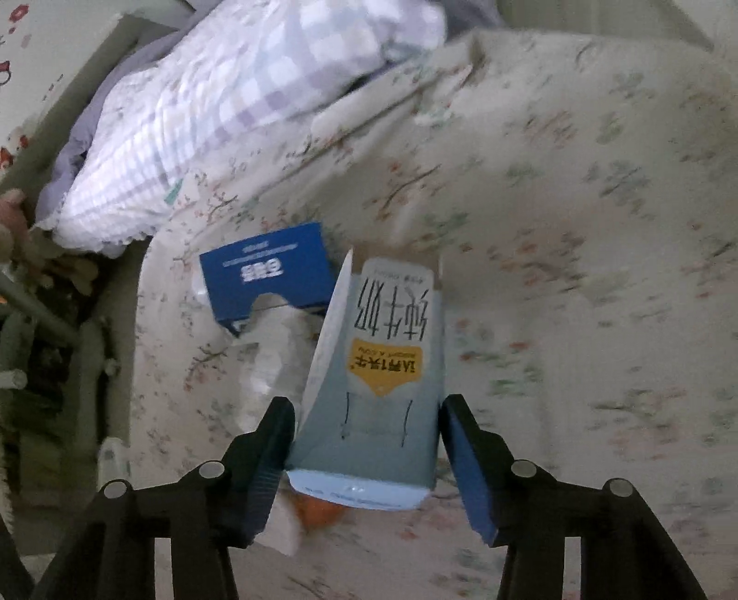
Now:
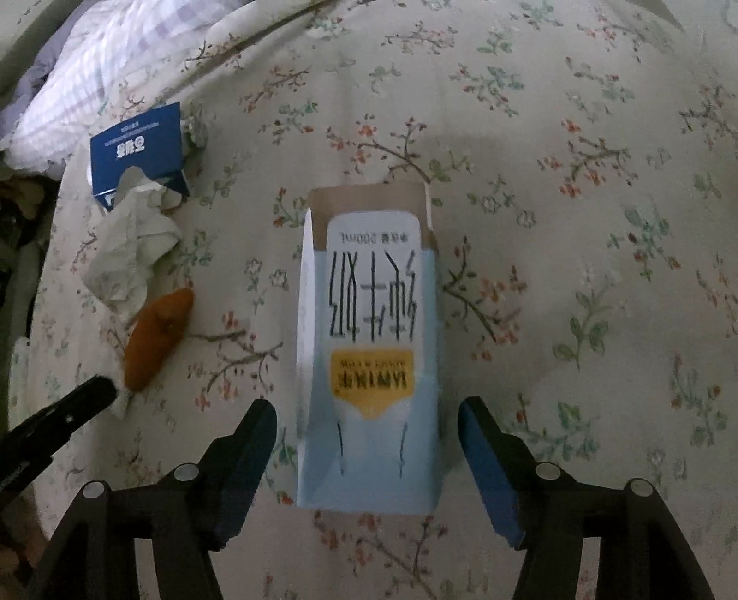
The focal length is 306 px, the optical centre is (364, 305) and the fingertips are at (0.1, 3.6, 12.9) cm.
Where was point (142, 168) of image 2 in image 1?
[283, 295]
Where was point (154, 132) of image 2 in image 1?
[292, 255]
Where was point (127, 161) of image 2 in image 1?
[259, 286]
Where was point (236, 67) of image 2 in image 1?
[349, 163]
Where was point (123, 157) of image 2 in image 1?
[253, 281]
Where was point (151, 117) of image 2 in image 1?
[285, 238]
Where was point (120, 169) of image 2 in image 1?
[251, 294]
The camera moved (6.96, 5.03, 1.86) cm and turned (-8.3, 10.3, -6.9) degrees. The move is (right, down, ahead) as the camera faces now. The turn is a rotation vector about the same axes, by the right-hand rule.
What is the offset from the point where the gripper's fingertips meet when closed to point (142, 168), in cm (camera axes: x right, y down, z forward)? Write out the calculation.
Match in image 1: (283, 295)
Lens distortion: too large to triangulate
Depth ~ 14.4 cm
Right of the camera ~ -14.4 cm
Down from the camera ~ -8.8 cm
From the fingertips = (right, down, depth) - fingertips = (-14.4, -8.8, 14.4) - (0.1, 3.6, 12.9) = (-14.5, -12.4, 1.5) cm
Would closing now pinch that exact spot? no
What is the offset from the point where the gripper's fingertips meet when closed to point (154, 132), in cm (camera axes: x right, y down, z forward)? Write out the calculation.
Match in image 1: (292, 255)
Lens distortion: too large to triangulate
Depth ~ 13.8 cm
Right of the camera ~ -13.5 cm
Down from the camera ~ -11.1 cm
From the fingertips = (right, down, depth) - fingertips = (-13.5, -11.1, 13.8) - (0.1, 3.6, 12.9) = (-13.6, -14.7, 0.9) cm
Would closing now pinch that exact spot? no
